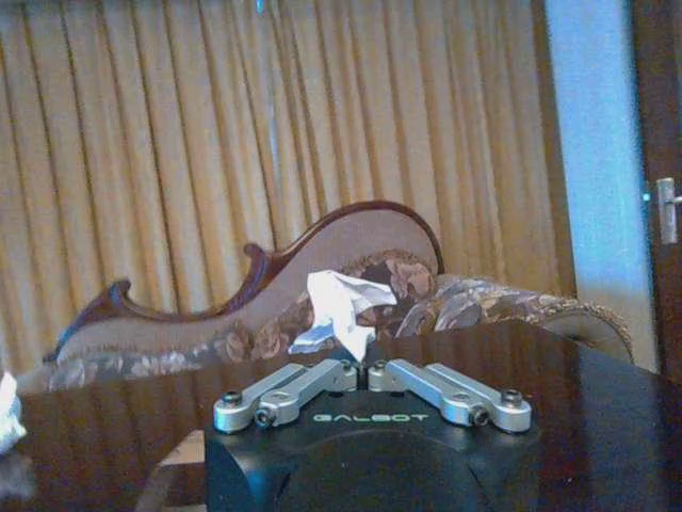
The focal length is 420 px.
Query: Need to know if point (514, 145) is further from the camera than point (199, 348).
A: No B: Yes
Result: B
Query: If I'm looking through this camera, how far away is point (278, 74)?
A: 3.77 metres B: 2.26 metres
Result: B
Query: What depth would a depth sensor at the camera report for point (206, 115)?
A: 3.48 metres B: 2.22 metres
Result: B
